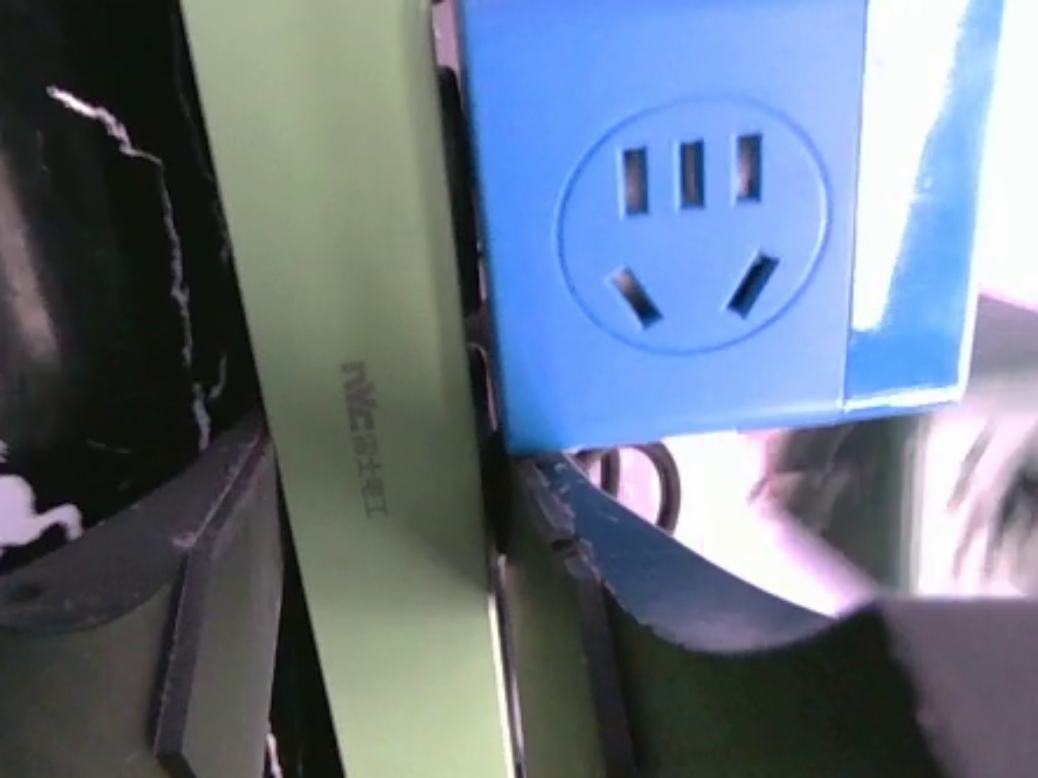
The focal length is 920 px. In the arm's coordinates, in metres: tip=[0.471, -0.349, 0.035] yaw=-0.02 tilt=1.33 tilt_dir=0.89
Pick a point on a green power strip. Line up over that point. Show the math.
Green power strip: at (323, 220)
Going straight down, the gripper lands at: (275, 432)
Offset right in the picture ~ -0.038 m, ignoring height (the point only appears right of the landing spot because of the viewpoint)
Offset up in the picture ~ 0.031 m
Picture right, in the arm's axes = (cos(yaw), sin(yaw)) = (cos(-0.02), sin(-0.02)) = (1.000, -0.020)
Picture up, in the arm's axes = (-sin(yaw), cos(yaw)) = (0.020, 1.000)
Move = offset right * picture right + offset up * picture up = -0.038 * (1.000, -0.020) + 0.031 * (0.020, 1.000) = (-0.037, 0.032) m
Goal = tip + move = (0.471, -0.349) + (-0.037, 0.032) = (0.434, -0.317) m
Distance to move = sqrt((-0.037)**2 + 0.032**2) = 0.049 m
Already lined up (within 0.02 m)? 0.049 >= 0.02, so no
